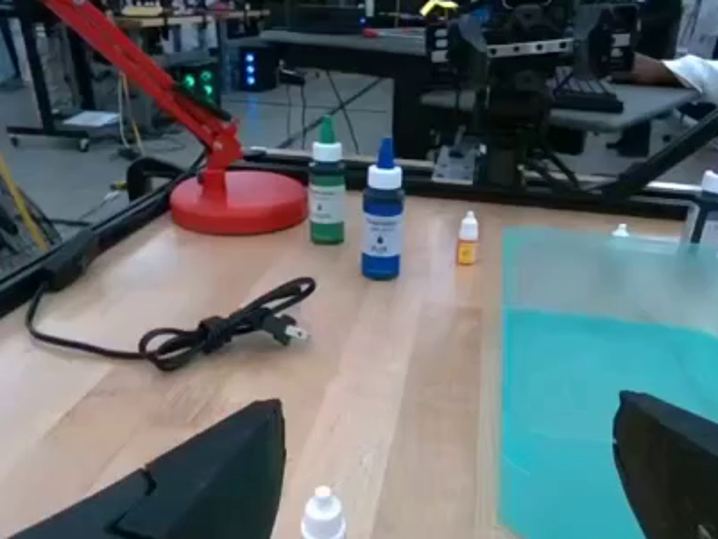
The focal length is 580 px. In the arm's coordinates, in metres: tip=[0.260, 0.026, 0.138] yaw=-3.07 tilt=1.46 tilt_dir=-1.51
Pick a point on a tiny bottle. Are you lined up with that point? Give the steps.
Tiny bottle: at (324, 523)
Going straight down, the gripper lands: below the image
Gap right in the image ≈ -0.032 m
Gap up in the image ≈ 0.086 m
Image right, in the arm's axes = (cos(yaw), sin(yaw)) = (cos(-3.07), sin(-3.07)) = (-0.997, -0.072)
Image up, in the arm's axes = (-sin(yaw), cos(yaw)) = (0.072, -0.997)
Move = gap right × image right + gap up × image up = -0.032 × (-0.997, -0.072) + 0.086 × (0.072, -0.997) = (0.038, -0.083) m
New position = tip + move = (0.260, 0.026) + (0.038, -0.083) = (0.298, -0.057) m
Length of the move = √(0.038² + (-0.083)²) = 0.091 m
Lined up (within 0.02 m)? 0.091 ≥ 0.02, so no
